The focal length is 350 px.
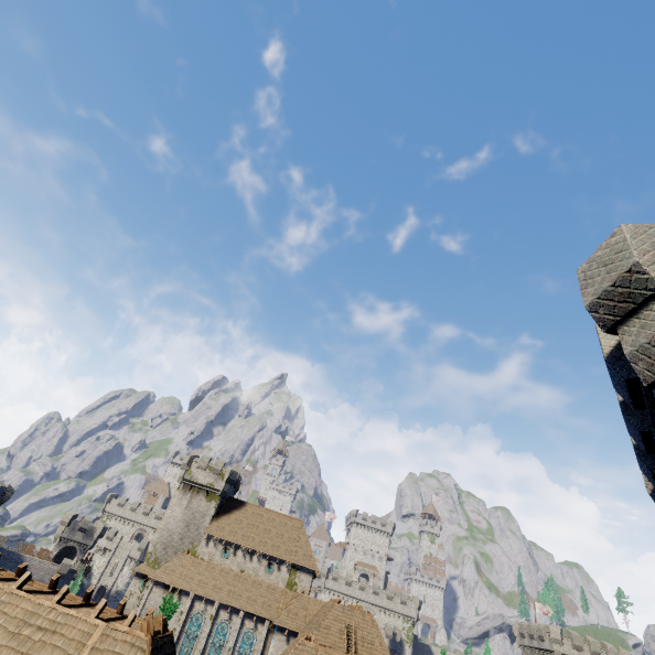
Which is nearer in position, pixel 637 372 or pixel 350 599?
pixel 637 372

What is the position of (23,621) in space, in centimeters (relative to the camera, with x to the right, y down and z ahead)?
(-864, 835, 969)

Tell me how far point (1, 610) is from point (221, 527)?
4168 cm

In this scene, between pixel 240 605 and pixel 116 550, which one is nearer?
pixel 240 605

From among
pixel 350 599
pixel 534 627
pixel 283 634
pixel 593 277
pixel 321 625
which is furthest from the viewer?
pixel 350 599

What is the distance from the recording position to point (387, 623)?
2732 inches

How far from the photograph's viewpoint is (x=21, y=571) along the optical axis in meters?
12.3

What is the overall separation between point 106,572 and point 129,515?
11.1 m

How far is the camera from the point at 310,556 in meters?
46.2

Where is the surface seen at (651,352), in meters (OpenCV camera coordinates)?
(5.50, 0.44, 6.18)

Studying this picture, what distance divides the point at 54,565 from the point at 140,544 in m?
19.5

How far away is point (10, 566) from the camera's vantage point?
159ft

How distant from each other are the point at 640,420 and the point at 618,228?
18.1 feet

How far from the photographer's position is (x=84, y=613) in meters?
11.0

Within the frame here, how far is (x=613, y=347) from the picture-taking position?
8.66m

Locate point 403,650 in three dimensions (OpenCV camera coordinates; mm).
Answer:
(14736, 64176, 69993)

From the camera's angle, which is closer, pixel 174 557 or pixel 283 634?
pixel 283 634

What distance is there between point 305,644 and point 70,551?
55.9 m

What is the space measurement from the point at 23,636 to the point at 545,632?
72484 mm

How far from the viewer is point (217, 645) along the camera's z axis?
3736 cm

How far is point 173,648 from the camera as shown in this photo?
12.2m

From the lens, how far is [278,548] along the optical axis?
1812 inches

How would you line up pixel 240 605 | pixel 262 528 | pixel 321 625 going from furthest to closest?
1. pixel 262 528
2. pixel 240 605
3. pixel 321 625
